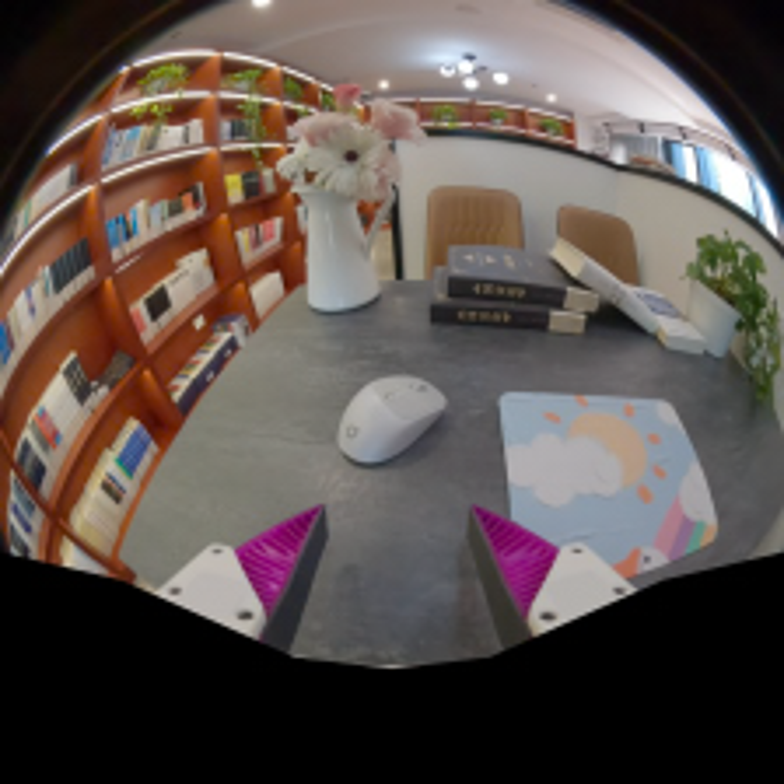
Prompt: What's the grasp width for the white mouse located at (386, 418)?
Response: 2.5 inches

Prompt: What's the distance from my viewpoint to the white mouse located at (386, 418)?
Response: 9.9 inches

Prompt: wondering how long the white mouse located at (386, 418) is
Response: 3.8 inches

